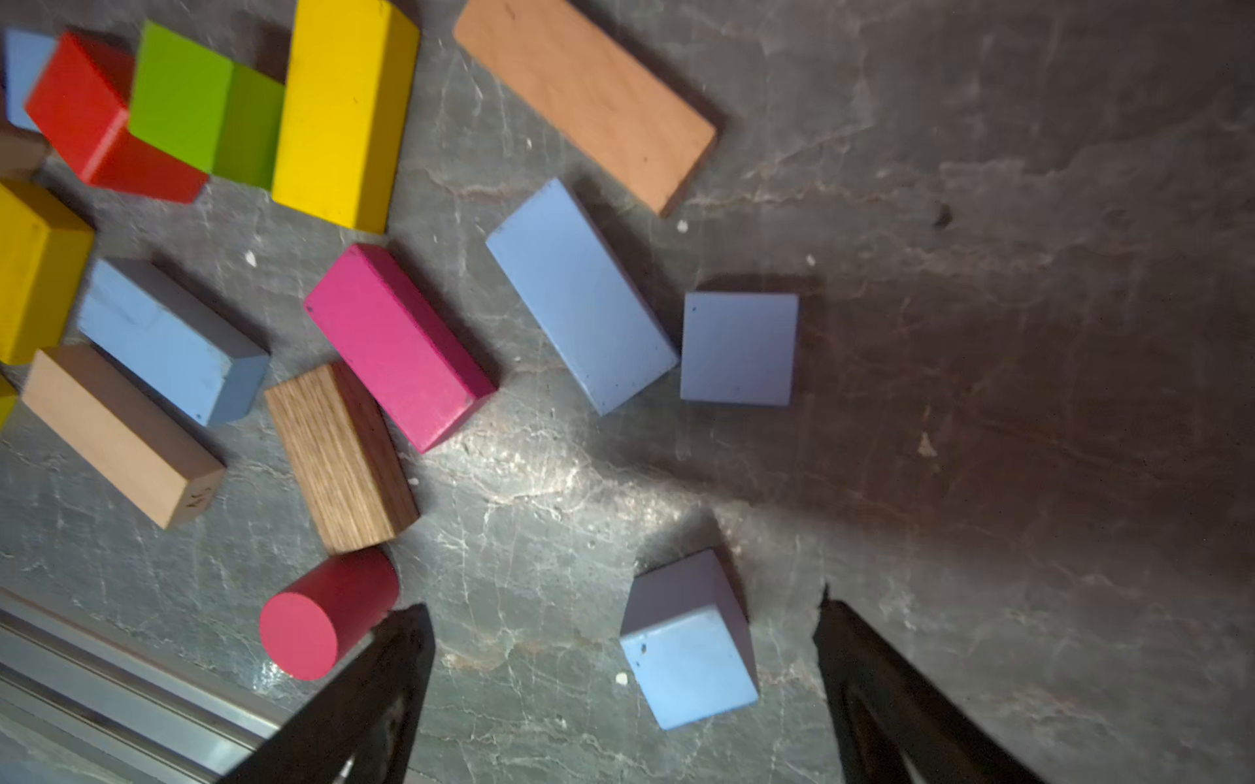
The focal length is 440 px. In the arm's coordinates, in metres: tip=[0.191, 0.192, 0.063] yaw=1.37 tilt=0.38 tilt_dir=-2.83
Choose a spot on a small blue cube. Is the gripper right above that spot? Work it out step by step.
Small blue cube: at (691, 651)
Where the gripper would land: (653, 522)
Offset right in the picture ≈ 0.015 m
Offset up in the picture ≈ -0.022 m
Picture right, in the arm's axes = (cos(yaw), sin(yaw)) = (cos(1.37), sin(1.37)) = (0.199, 0.980)
Picture up, in the arm's axes = (-sin(yaw), cos(yaw)) = (-0.980, 0.199)
Move = offset right × picture right + offset up × picture up = 0.015 × (0.199, 0.980) + (-0.022) × (-0.980, 0.199) = (0.025, 0.010) m
Goal = tip + move = (0.191, 0.192) + (0.025, 0.010) = (0.216, 0.202) m
Distance to move = √(0.025² + 0.010²) = 0.027 m
Lined up (within 0.02 m)? 0.027 ≥ 0.02, so no
